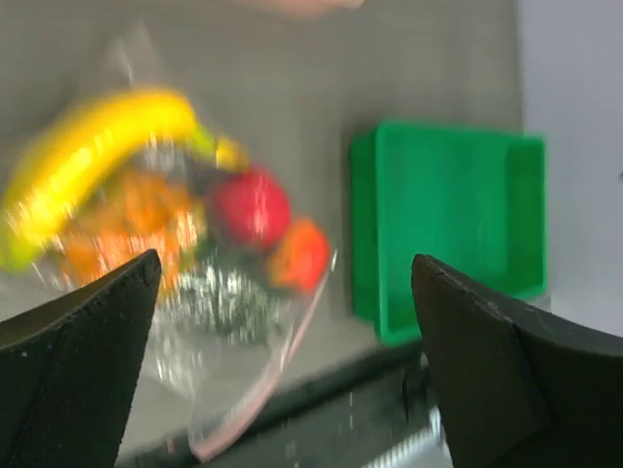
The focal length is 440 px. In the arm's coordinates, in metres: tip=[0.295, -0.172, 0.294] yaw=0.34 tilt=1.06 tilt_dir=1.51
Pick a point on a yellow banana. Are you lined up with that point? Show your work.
Yellow banana: at (72, 157)
Going straight down, the gripper lands at: (136, 242)
Gap right in the picture ~ -0.045 m
Gap up in the picture ~ 0.054 m
Picture right, in the arm's axes = (cos(yaw), sin(yaw)) = (cos(0.34), sin(0.34)) = (0.943, 0.333)
Picture up, in the arm's axes = (-sin(yaw), cos(yaw)) = (-0.333, 0.943)
Move = gap right * picture right + gap up * picture up = -0.045 * (0.943, 0.333) + 0.054 * (-0.333, 0.943) = (-0.060, 0.036) m
New position = tip + move = (0.295, -0.172) + (-0.060, 0.036) = (0.235, -0.136) m
Distance to move = sqrt((-0.060)**2 + 0.036**2) = 0.070 m
Lined up (within 0.02 m)? 0.070 >= 0.02, so no
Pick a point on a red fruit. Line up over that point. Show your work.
Red fruit: at (252, 207)
Going straight down, the gripper lands at: (136, 242)
Gap right in the picture ~ 0.106 m
Gap up in the picture ~ 0.028 m
Picture right, in the arm's axes = (cos(yaw), sin(yaw)) = (cos(0.34), sin(0.34)) = (0.943, 0.333)
Picture up, in the arm's axes = (-sin(yaw), cos(yaw)) = (-0.333, 0.943)
Move = gap right * picture right + gap up * picture up = 0.106 * (0.943, 0.333) + 0.028 * (-0.333, 0.943) = (0.091, 0.062) m
New position = tip + move = (0.295, -0.172) + (0.091, 0.062) = (0.386, -0.110) m
Distance to move = sqrt(0.091**2 + 0.062**2) = 0.110 m
Lined up before the move (within 0.02 m)? 0.110 >= 0.02, so no
